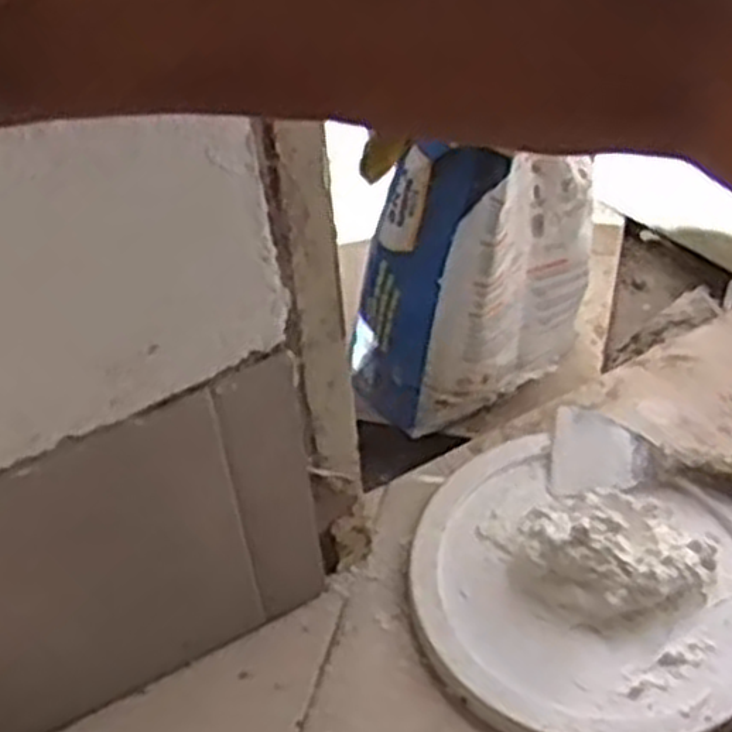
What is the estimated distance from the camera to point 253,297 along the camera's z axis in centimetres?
68.6

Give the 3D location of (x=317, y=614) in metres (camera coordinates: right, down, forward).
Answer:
(-0.042, 0.215, 0.920)

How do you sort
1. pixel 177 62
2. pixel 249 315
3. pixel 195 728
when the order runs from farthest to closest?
pixel 195 728 > pixel 249 315 > pixel 177 62

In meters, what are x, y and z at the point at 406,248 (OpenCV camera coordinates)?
(0.040, -0.116, 1.020)

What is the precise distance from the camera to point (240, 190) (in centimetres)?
62.6

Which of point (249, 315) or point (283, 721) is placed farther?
point (283, 721)

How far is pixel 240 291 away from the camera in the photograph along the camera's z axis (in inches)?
26.65

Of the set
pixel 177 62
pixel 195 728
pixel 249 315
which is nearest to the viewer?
pixel 177 62

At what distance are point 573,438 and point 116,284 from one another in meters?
0.548

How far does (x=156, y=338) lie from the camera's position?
0.660m

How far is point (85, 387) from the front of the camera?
0.654 metres

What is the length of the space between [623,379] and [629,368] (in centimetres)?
2.2

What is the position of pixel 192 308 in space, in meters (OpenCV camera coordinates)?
(-0.108, -0.036, 0.663)

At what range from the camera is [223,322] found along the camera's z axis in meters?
0.684

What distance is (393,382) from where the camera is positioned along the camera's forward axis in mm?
1111

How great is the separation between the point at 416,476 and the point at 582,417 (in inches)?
6.98

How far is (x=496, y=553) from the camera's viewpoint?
3.104ft

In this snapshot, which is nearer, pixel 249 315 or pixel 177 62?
pixel 177 62

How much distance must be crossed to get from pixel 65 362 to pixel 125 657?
0.337m

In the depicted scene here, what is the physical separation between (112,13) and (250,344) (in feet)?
1.102

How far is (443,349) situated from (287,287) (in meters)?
0.378

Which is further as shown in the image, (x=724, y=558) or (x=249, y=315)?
(x=724, y=558)

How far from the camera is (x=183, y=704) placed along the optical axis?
34.16 inches
